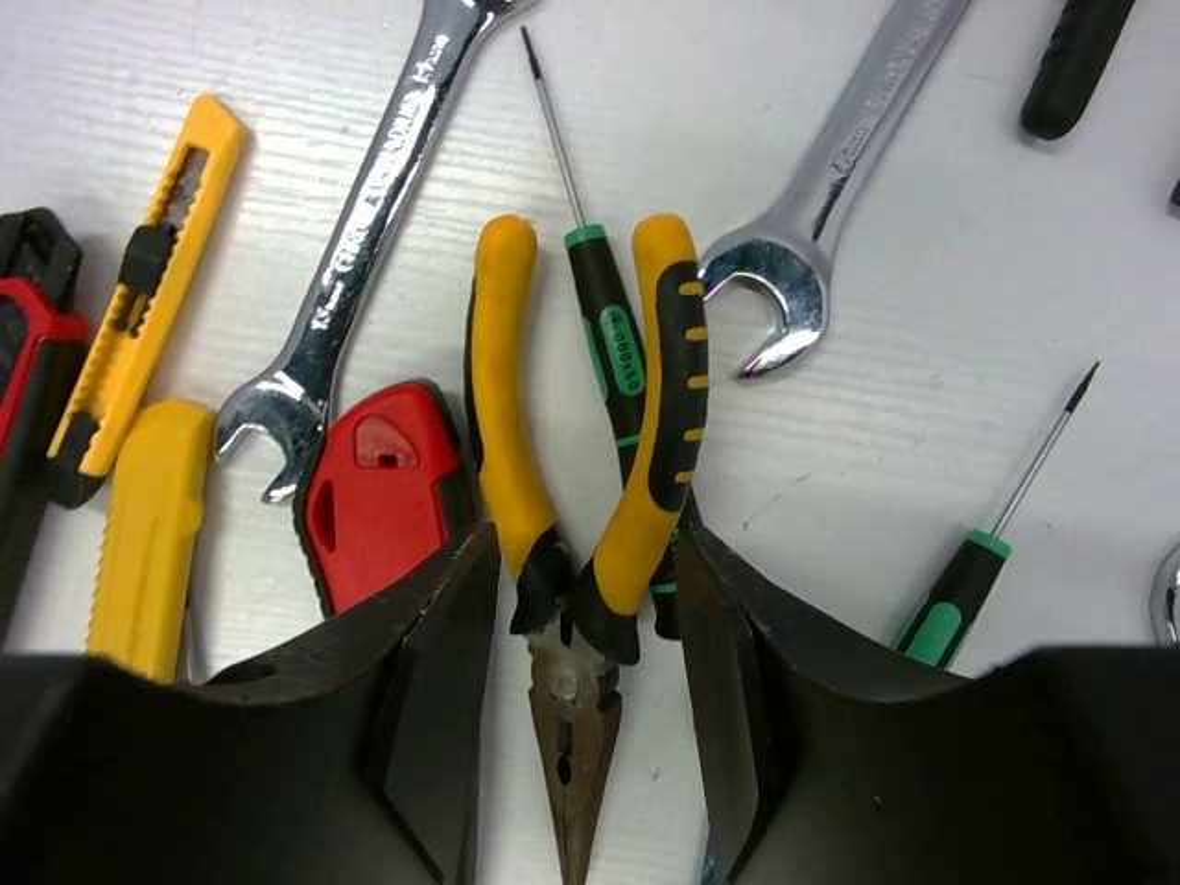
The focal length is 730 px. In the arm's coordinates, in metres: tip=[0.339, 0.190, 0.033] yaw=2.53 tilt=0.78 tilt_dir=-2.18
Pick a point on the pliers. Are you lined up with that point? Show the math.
Pliers: at (576, 618)
Going straight down, the gripper lands at: (585, 515)
Error right in the picture ≈ -0.002 m
Error up in the picture ≈ -0.021 m
Picture right, in the arm's axes = (cos(yaw), sin(yaw)) = (cos(2.53), sin(2.53)) = (-0.819, 0.574)
Picture up, in the arm's axes = (-sin(yaw), cos(yaw)) = (-0.574, -0.819)
Move = error right · picture right + error up · picture up = -0.002 · (-0.819, 0.574) + (-0.021) · (-0.574, -0.819) = (0.014, 0.016) m
New position = tip + move = (0.339, 0.190) + (0.014, 0.016) = (0.353, 0.206) m
Length of the move = √(0.014² + 0.016²) = 0.021 m
Lined up (within 0.02 m)? 0.021 ≥ 0.02, so no
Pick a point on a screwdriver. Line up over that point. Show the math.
Screwdriver: at (932, 640)
Going straight down, the gripper lands at: (585, 515)
Error right in the picture ≈ 0.083 m
Error up in the picture ≈ -0.029 m
Picture right, in the arm's axes = (cos(yaw), sin(yaw)) = (cos(2.53), sin(2.53)) = (-0.819, 0.574)
Picture up, in the arm's axes = (-sin(yaw), cos(yaw)) = (-0.574, -0.819)
Move = error right · picture right + error up · picture up = 0.083 · (-0.819, 0.574) + (-0.029) · (-0.574, -0.819) = (-0.051, 0.071) m
New position = tip + move = (0.339, 0.190) + (-0.051, 0.071) = (0.288, 0.261) m
Length of the move = √((-0.051)² + 0.071²) = 0.087 m
Lined up to begin with (within 0.02 m)? 0.087 ≥ 0.02, so no
